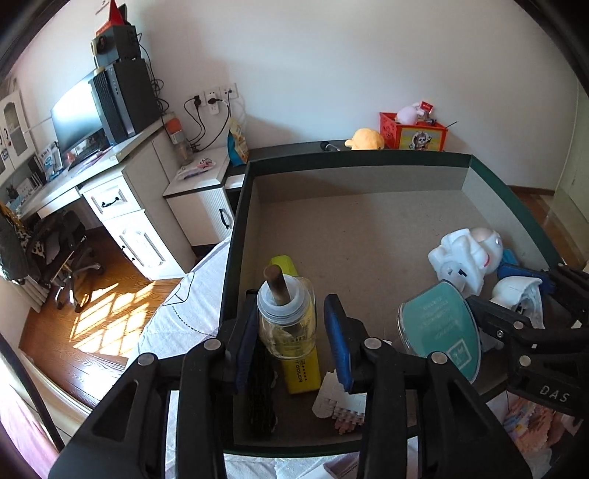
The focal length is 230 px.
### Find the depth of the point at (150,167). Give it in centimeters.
Roughly 81.0 centimeters.

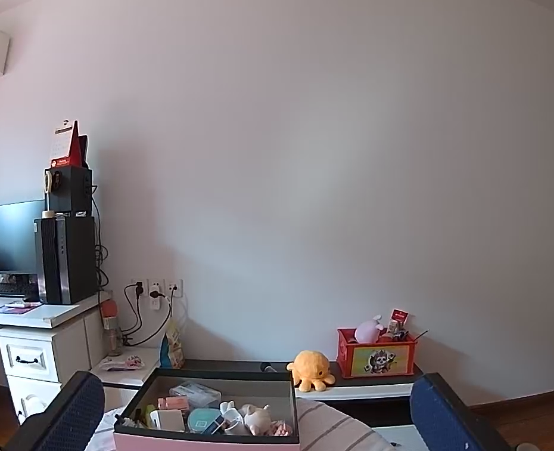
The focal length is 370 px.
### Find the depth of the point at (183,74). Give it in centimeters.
Roughly 168.7 centimeters.

